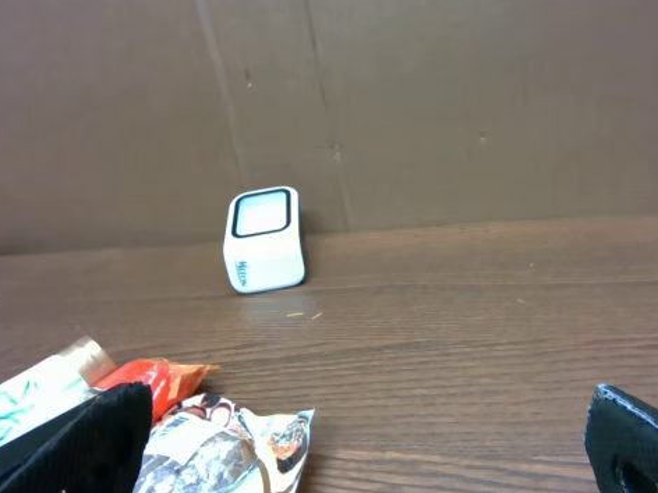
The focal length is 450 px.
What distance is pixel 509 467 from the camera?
10.89 inches

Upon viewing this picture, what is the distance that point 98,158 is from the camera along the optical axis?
72.4 centimetres

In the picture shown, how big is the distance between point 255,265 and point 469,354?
0.264m

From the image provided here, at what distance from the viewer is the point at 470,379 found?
351mm

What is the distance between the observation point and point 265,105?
0.615 m

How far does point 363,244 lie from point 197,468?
38.6 cm

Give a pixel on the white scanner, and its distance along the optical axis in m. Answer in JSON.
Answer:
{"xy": [265, 241], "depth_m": 0.530}

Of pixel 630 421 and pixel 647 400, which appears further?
pixel 647 400

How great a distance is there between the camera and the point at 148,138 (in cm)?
68.4

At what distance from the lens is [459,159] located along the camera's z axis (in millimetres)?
580

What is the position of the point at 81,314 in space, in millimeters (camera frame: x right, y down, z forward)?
(-305, 84, 585)

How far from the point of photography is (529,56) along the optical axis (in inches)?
19.88

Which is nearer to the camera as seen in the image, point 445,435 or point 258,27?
point 445,435

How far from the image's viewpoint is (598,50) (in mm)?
483

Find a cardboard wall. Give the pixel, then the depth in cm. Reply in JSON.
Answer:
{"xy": [481, 106], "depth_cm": 54.4}

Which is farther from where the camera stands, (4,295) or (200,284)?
(4,295)

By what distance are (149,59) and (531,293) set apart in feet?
1.869

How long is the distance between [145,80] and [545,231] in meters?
0.576

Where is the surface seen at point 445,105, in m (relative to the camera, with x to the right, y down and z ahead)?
(0.147, -0.177, 0.554)
